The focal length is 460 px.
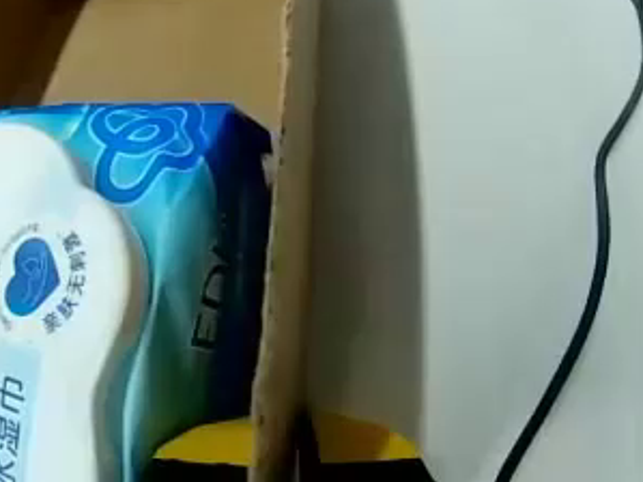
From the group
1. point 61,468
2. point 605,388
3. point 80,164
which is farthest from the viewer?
point 605,388

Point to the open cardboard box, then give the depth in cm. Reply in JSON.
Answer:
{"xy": [102, 16], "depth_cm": 18.4}

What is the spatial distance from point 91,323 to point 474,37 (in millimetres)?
173

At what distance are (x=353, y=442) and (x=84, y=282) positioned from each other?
0.205 feet

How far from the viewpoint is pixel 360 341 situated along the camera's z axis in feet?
0.424

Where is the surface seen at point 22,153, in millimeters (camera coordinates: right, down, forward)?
(-67, -19, 86)

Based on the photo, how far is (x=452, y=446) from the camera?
0.117 metres

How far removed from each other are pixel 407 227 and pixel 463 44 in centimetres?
8.5

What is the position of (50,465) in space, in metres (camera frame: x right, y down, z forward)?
(-0.048, 0.042, 0.065)

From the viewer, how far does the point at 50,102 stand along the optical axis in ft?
0.549

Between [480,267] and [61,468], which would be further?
[480,267]

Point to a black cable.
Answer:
[601,188]

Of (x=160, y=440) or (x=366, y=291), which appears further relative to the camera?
(x=366, y=291)

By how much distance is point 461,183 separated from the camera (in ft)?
0.477

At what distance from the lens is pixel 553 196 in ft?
0.468

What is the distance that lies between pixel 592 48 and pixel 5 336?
0.233 metres

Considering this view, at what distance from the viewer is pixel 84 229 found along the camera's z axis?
0.079 m

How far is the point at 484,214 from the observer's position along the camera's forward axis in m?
0.141

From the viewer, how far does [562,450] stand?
114 millimetres
